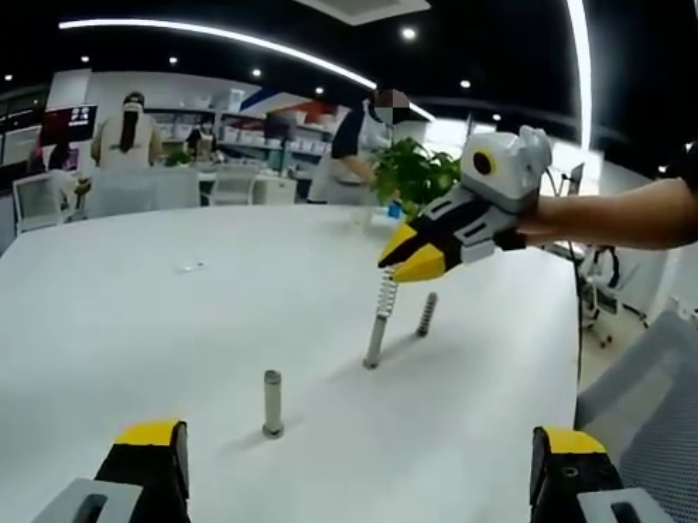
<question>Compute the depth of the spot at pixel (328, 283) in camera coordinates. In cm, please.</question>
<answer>Approx. 50.2 cm</answer>
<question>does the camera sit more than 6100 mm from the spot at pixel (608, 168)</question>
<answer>No</answer>
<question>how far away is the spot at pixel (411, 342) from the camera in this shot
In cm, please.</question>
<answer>Approx. 35.3 cm</answer>
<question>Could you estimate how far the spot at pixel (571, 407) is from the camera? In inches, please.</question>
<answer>Approx. 9.6 in</answer>
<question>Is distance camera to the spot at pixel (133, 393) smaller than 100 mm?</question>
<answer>No</answer>
